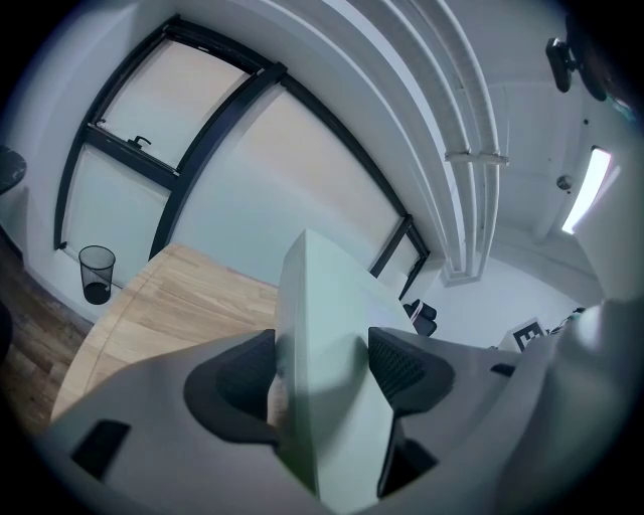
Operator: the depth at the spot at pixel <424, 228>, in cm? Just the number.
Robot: 150.6
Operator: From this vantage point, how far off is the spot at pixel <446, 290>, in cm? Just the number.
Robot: 233.9
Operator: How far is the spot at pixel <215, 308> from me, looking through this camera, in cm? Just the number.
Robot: 32.0
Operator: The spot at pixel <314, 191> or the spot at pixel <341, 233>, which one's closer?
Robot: spot at pixel <314, 191>
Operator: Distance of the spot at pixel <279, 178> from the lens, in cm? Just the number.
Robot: 84.5
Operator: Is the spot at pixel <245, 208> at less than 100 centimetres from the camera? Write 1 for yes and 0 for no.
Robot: 1
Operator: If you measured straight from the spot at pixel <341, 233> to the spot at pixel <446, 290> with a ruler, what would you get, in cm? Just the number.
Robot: 255.2
